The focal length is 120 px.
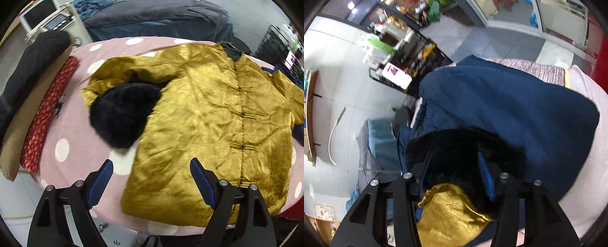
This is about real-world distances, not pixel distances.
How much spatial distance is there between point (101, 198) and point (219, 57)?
52.2 centimetres

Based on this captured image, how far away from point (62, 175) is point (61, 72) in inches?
13.65

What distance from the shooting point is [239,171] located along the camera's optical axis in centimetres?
19.0

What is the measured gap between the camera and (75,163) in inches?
9.53

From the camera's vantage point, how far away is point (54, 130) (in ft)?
0.93

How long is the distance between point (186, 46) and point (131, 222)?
1.659 ft

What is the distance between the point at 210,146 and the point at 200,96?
0.11 m

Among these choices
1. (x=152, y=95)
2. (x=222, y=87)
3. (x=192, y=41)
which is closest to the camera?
(x=152, y=95)

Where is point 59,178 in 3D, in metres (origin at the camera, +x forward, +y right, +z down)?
(0.232, -0.268, 0.148)

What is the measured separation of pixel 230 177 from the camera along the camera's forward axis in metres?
0.19

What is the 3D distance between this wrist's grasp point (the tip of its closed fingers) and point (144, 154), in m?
0.07

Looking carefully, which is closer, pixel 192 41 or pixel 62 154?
pixel 62 154

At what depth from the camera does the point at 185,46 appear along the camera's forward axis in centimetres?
29.9

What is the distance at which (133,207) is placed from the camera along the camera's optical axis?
0.18 metres

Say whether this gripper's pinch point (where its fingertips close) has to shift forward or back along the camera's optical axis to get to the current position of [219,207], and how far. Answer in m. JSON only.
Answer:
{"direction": "back", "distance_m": 0.083}

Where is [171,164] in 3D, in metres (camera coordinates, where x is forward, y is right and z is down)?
(0.205, 0.037, 0.067)

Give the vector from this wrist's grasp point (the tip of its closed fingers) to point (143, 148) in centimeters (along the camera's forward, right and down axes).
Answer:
(7.6, -1.5, 0.2)

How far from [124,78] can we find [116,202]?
0.885 feet

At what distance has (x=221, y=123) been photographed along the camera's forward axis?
22.7cm

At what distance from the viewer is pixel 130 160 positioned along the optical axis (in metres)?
0.23

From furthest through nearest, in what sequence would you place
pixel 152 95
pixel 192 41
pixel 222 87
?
pixel 192 41
pixel 222 87
pixel 152 95

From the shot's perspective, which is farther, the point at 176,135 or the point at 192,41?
the point at 192,41

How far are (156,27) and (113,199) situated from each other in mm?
1076

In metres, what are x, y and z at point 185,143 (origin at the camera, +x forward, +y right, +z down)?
(0.216, 0.064, 0.030)

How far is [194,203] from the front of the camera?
178 millimetres

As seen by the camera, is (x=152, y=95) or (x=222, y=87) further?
(x=222, y=87)

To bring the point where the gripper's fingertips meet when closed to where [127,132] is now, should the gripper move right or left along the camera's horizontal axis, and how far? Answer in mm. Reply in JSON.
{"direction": "left", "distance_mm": 43}
